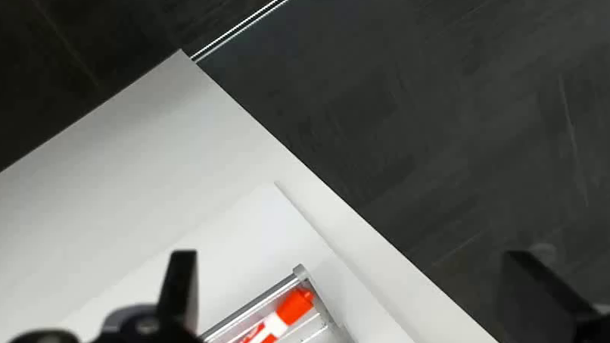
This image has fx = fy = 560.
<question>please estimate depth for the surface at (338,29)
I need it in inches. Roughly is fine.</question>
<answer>About 64 in.</answer>
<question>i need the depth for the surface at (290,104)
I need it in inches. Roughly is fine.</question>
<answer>About 64 in.</answer>
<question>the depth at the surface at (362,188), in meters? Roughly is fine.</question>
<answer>About 1.85 m.</answer>
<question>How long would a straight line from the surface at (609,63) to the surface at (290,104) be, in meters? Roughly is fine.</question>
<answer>About 1.20 m.</answer>
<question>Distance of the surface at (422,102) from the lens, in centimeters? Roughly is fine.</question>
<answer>About 183 cm.</answer>
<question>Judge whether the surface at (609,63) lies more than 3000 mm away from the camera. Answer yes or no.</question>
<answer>No.</answer>
